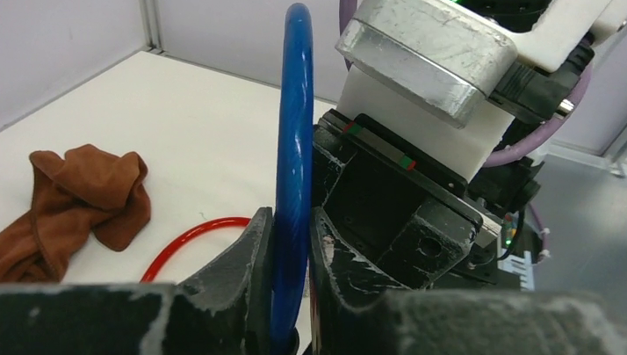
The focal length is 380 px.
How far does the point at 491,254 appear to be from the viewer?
52.3cm

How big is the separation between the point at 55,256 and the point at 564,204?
0.732 m

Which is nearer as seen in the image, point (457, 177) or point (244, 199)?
point (457, 177)

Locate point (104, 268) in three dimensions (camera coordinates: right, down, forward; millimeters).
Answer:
(-252, 110, 448)

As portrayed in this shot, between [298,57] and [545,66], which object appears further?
[298,57]

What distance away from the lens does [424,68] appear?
0.097 metres

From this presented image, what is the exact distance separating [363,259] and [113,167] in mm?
460

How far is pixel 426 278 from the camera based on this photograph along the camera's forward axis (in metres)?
0.140

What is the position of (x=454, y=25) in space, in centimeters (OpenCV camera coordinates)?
(3.5, -3.8, 9.5)

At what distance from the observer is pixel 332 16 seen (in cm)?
74.7

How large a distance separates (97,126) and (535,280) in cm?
71.6

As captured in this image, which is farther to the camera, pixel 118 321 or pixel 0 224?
pixel 0 224

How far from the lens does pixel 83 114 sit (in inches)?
25.85

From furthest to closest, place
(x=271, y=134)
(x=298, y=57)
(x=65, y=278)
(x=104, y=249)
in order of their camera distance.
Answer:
1. (x=271, y=134)
2. (x=104, y=249)
3. (x=65, y=278)
4. (x=298, y=57)

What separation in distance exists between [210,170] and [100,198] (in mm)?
176

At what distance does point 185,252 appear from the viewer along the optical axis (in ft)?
1.568

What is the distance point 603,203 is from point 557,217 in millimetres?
110

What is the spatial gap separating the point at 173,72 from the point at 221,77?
0.105m

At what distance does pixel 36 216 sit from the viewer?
0.460 m

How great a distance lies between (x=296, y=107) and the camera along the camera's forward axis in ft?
0.413

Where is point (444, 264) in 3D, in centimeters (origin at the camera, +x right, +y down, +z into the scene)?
(4.5, 3.0, 13.3)

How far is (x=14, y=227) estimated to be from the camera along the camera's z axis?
0.442 m

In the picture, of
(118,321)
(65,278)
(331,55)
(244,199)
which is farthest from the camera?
(331,55)
